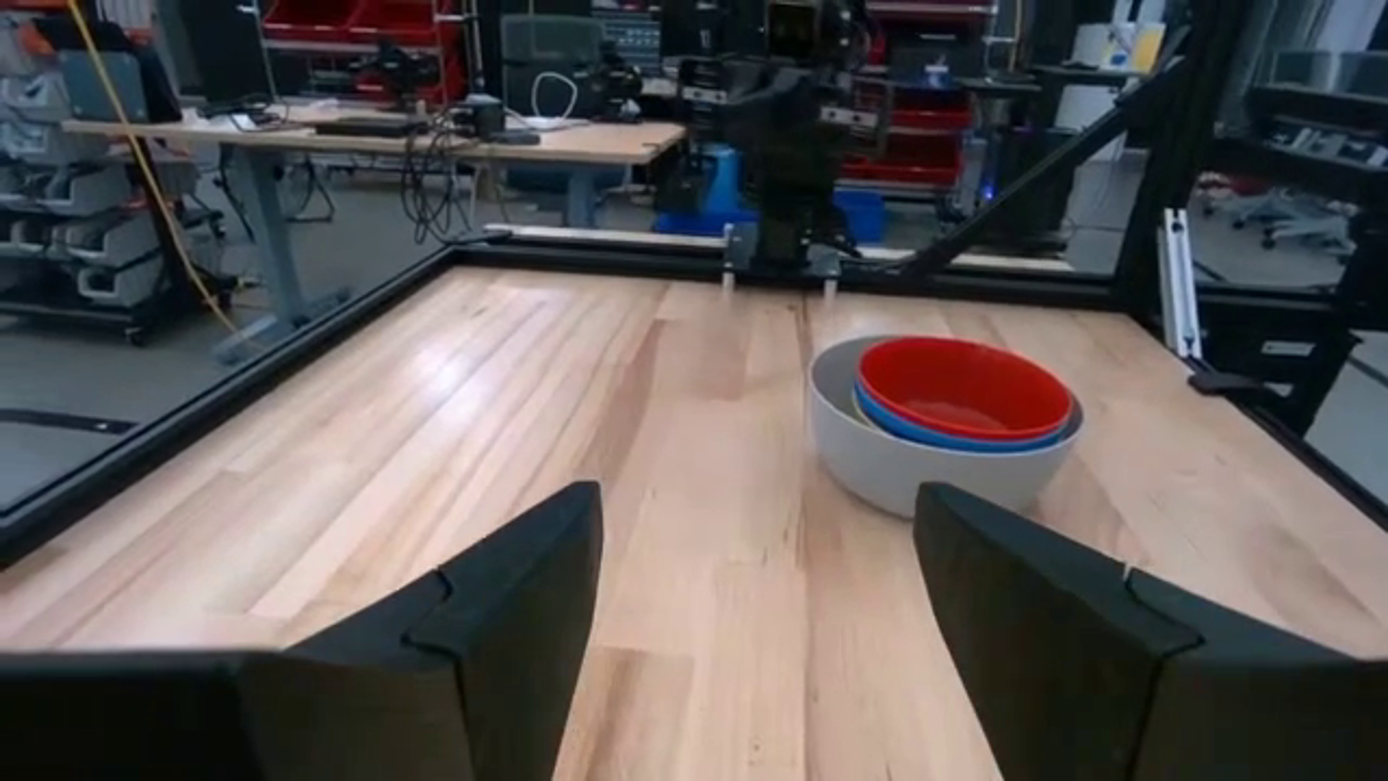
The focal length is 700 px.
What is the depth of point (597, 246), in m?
0.82
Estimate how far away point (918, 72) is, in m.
3.97
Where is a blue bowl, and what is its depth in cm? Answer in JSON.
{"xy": [898, 426], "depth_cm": 37.3}
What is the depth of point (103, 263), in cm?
235.6
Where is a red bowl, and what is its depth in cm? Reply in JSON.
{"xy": [966, 389], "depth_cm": 45.2}
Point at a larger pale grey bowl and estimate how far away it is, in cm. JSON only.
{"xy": [879, 465], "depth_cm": 38.2}
